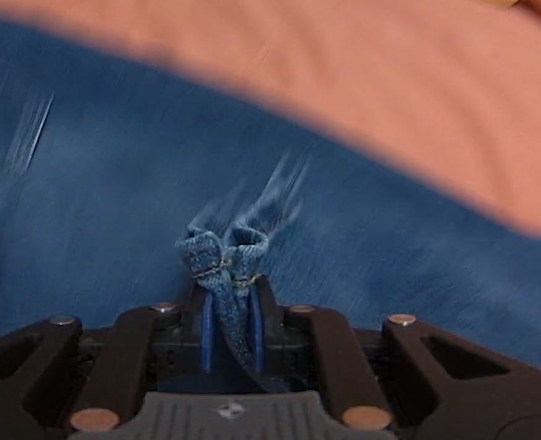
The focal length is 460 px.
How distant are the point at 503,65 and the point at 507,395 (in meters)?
0.494

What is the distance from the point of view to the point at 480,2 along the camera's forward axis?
549mm

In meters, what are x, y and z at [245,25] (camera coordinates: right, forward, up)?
(-0.024, 0.436, 0.195)

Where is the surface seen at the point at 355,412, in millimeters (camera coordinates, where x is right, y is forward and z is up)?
(12, 62, -28)

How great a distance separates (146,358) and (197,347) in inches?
0.65

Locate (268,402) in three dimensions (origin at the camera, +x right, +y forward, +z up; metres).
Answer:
(0.000, 0.063, -0.026)

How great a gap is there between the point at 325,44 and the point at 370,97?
0.083 m

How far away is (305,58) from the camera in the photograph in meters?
0.413

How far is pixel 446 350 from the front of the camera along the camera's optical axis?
3.20 inches

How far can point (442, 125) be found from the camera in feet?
1.247

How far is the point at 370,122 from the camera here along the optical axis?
1.217 feet

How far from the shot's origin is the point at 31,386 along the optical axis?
0.062 meters

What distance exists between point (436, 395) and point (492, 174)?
33.7 centimetres

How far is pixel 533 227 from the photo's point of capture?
32.6cm

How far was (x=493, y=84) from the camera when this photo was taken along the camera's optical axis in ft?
1.411

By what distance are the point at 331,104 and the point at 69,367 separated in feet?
1.110

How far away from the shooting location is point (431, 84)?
41.4cm
